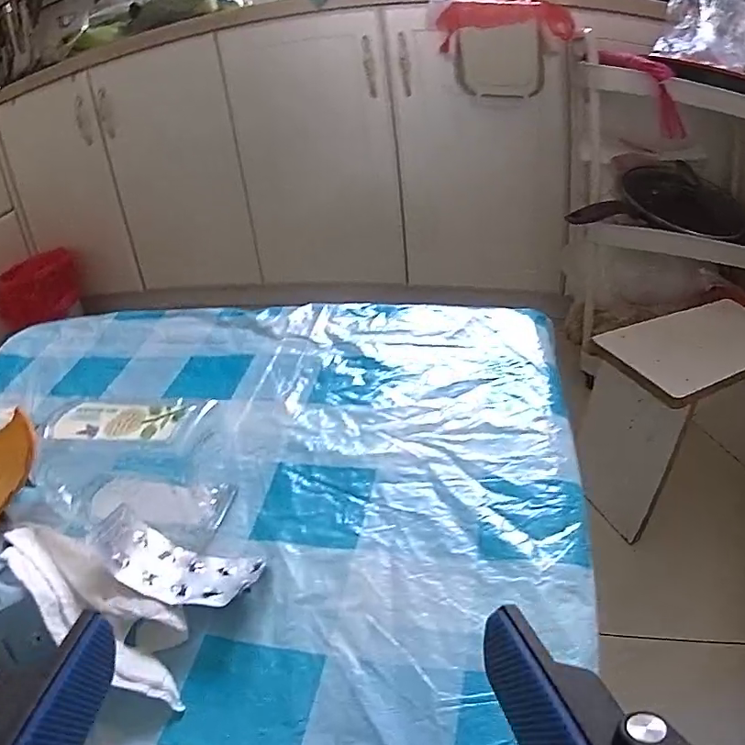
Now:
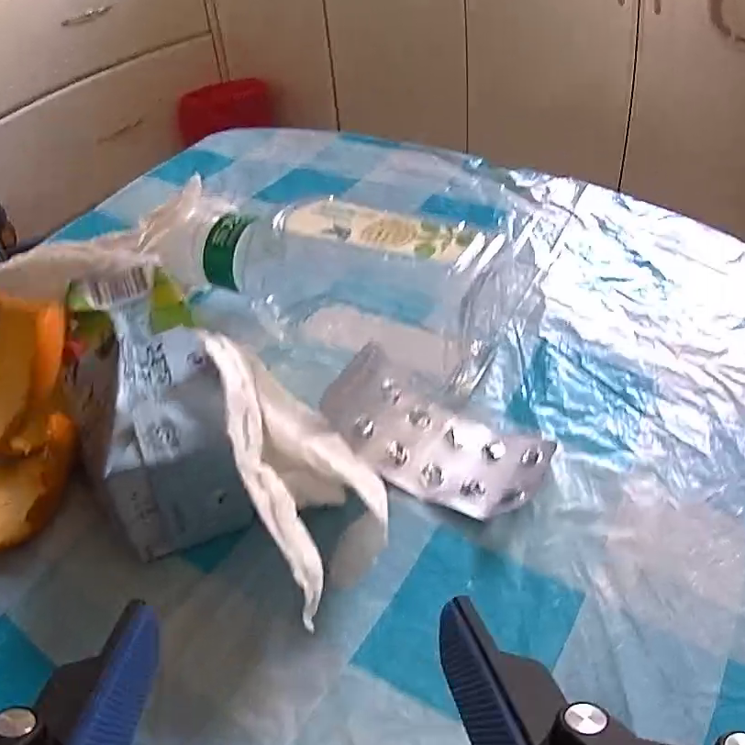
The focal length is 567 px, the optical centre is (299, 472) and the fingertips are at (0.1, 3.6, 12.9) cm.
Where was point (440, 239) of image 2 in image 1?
[161, 420]
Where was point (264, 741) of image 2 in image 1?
out of view
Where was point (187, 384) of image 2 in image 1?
[2, 563]
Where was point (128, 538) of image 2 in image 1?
out of view
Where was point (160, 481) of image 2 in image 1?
out of view
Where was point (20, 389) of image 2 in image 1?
out of view
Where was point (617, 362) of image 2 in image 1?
[342, 464]
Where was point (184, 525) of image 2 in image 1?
[15, 658]
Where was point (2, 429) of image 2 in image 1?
out of view
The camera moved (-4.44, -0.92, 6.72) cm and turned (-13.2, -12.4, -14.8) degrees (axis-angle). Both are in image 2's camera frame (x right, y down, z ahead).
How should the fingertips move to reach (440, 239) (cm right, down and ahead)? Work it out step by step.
Same point in image 1: (161, 420)
Lens distortion: too large to triangulate
Depth: about 19.4 cm
Right of the camera: about 5.3 cm
Down from the camera: about -8.7 cm
From the fingertips = (right, down, depth) - fingertips = (5.3, -8.7, 19.4) - (0.1, 3.6, 12.9) = (5.2, -12.3, 6.5) cm
Between the fingers? no
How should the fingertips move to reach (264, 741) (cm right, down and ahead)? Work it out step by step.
Same point in image 1: out of view, so can't triangulate
Depth: about 14.6 cm
Right of the camera: about -1.0 cm
Down from the camera: about 7.6 cm
From the fingertips = (right, down, depth) - fingertips = (-1.0, 7.6, 14.6) - (0.1, 3.6, 12.9) = (-1.1, 4.0, 1.7) cm
Between the fingers? no
